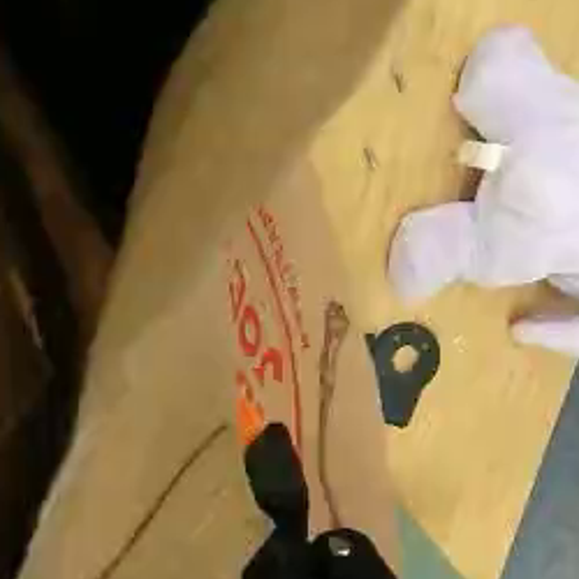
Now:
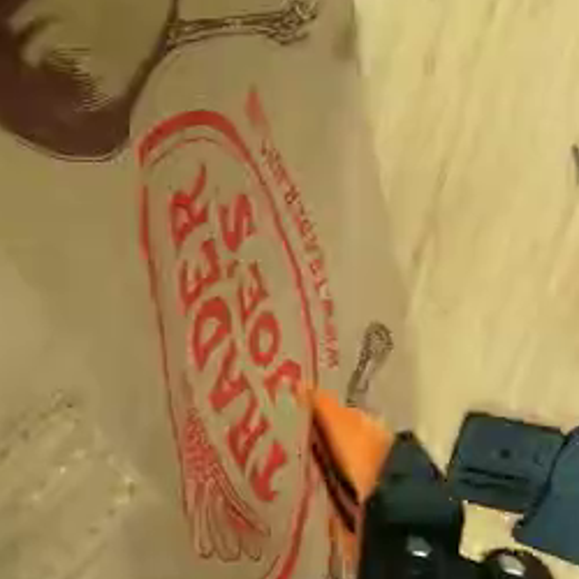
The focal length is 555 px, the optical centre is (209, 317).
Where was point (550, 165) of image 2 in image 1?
[352, 161]
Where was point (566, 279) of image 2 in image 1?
[367, 232]
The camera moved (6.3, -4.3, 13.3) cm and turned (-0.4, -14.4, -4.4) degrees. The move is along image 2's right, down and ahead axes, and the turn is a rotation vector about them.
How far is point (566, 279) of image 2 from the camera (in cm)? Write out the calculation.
In image 1: (367, 232)
Lens distortion: small
Corrected for the turn = (367, 232) rotated by (0.4, 14.4, 4.4) degrees = (541, 238)
Disparity in y = 238 - 279 = -41 px
Pixels from centre = 238 - 317 = -79 px
Depth = (focal length * move down - pixels from centre * move ahead) / disparity = (555 * (-4.3) - (-79) * 13.3) / (-41) = (-2386.5 - (-1050.7)) / (-41) = -1335.8 / (-41) = 32.6 cm
